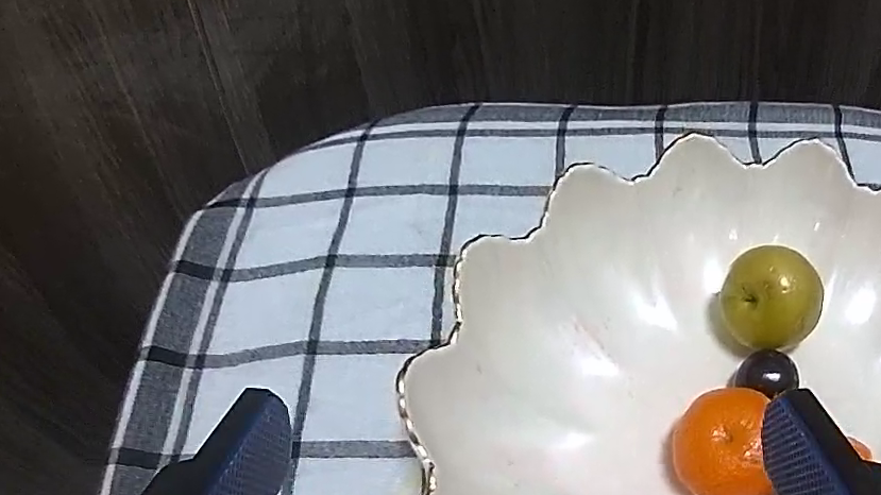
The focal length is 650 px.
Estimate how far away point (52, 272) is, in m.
0.366
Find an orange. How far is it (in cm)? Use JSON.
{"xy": [719, 446], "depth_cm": 22.2}
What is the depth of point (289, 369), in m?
0.292
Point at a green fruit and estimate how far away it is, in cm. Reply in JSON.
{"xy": [769, 295], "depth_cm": 26.4}
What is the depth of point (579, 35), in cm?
64.4
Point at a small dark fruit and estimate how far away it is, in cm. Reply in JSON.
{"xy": [766, 372], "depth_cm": 25.3}
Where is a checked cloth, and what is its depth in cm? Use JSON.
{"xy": [321, 292], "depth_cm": 32.4}
